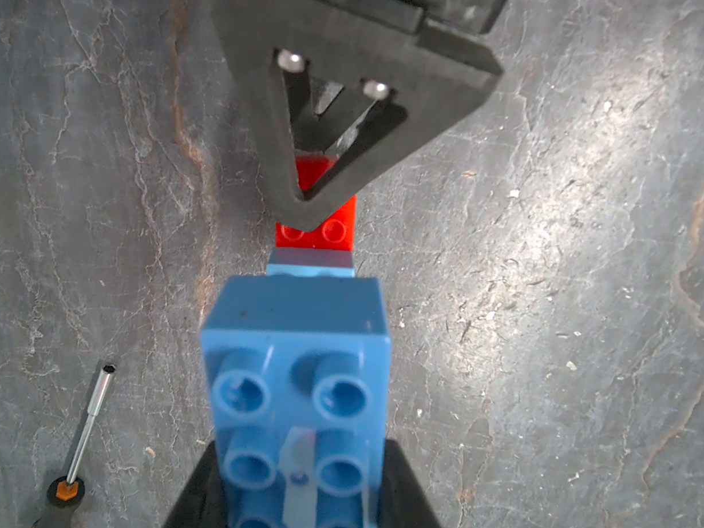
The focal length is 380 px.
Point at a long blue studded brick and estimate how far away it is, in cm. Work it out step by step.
Location: (295, 335)
Edge pixels: (216, 432), (383, 441)
Size in pixels = sqrt((383 - 216)^2 + (441 - 432)^2) = 167 px
Actual size: about 2.9 cm
Depth = focal length * actual size / size in pixels = 380 * 2.9 / 167 = 6.6 cm
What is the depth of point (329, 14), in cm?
8.2
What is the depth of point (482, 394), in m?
0.229
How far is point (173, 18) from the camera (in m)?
0.190
